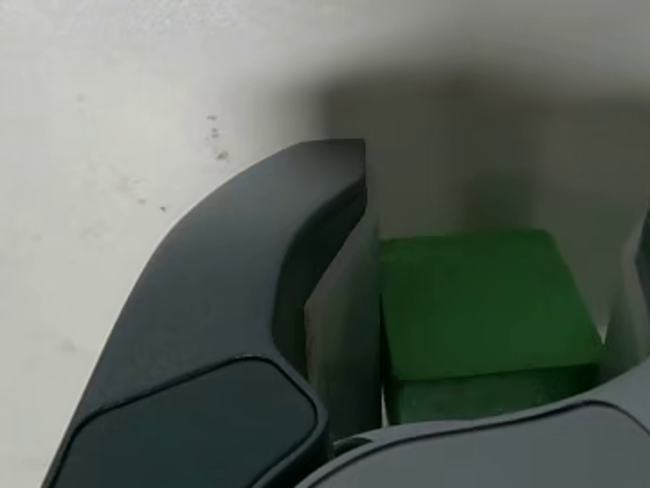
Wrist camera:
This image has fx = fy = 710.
In the depth comparison of the cube at (483, 325) and the spot at pixel (119, 296), the closer one is the cube at (483, 325).
The estimated depth of the spot at pixel (294, 193) from the camera is 10.4 centimetres.
In camera coordinates, the spot at pixel (614, 155) has a depth of 15.2 centimetres.
The spot at pixel (614, 155) and the cube at (483, 325) are 5.8 centimetres apart.
The spot at pixel (119, 296) and the spot at pixel (294, 193) are 8.6 centimetres apart.
The Euclidean distance from the spot at pixel (424, 17) to the spot at pixel (424, 206) measures 4.5 centimetres.
Between the spot at pixel (424, 206) and the spot at pixel (325, 44), the one closer to the camera is the spot at pixel (325, 44).
